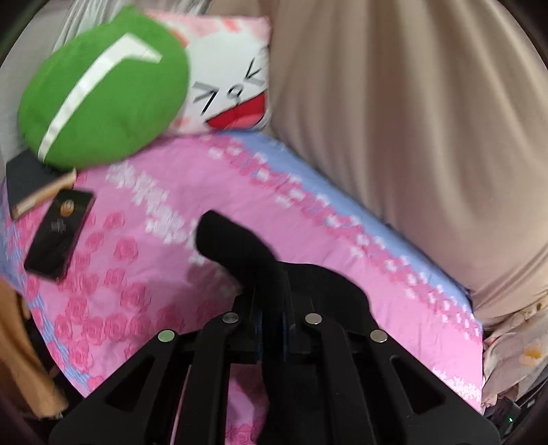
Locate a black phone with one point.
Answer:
(59, 233)

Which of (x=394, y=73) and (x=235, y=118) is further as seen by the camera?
(x=235, y=118)

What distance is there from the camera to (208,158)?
1.464 feet

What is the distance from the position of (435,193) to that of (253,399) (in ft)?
1.76

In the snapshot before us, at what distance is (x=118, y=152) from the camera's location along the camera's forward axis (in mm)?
298

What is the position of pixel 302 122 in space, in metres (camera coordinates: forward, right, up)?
(0.534, 0.081, 0.278)

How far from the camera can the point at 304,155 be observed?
604mm

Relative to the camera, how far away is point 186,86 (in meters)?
0.34

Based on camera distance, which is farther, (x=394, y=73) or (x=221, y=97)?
(x=221, y=97)

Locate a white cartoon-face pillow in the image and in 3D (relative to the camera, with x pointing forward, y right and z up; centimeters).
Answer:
(233, 81), at (42.2, -9.7, 34.0)

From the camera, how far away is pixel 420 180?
1.317ft

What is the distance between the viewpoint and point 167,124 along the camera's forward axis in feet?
1.15

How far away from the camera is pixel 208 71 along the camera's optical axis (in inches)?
14.44

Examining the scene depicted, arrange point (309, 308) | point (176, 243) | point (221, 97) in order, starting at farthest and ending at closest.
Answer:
1. point (221, 97)
2. point (176, 243)
3. point (309, 308)

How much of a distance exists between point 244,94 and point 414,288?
682 mm

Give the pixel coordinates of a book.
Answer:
(30,185)

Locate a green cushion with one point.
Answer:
(102, 89)

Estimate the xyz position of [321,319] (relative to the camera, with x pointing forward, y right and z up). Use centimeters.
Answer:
(7.7, 2.0, -3.9)

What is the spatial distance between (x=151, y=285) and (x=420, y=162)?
550mm

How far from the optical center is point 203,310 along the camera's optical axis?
0.23 meters

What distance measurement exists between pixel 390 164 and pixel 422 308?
37.9cm

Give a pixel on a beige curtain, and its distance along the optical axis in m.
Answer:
(411, 119), 0.340 m
